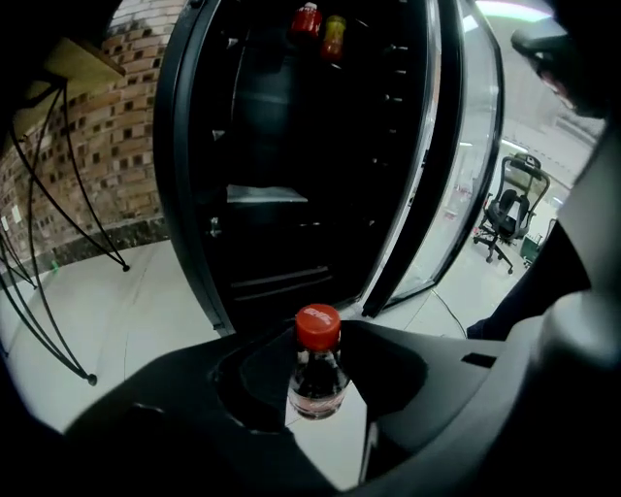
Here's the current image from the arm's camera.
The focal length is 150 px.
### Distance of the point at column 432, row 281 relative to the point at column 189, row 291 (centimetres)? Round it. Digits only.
84

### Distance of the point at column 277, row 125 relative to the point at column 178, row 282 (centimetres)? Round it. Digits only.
57

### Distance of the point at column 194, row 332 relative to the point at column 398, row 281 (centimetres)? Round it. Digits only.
50

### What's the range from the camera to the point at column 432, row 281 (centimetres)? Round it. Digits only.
46

